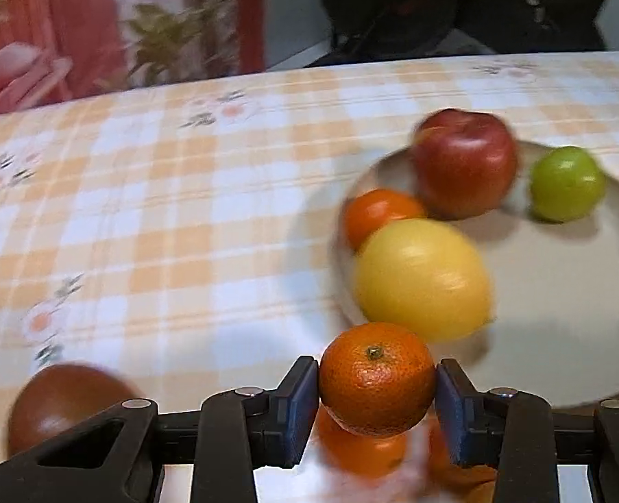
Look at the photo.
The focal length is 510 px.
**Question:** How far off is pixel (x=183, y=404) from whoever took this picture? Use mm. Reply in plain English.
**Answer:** Its depth is about 224 mm.

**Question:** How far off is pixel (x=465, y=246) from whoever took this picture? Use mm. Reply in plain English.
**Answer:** Its depth is about 214 mm.

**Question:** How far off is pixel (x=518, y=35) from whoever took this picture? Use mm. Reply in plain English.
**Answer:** Its depth is about 1127 mm.

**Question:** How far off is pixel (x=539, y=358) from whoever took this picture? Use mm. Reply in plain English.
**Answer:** Its depth is about 222 mm.

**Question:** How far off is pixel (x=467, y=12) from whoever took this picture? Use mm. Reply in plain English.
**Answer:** Its depth is about 1187 mm.

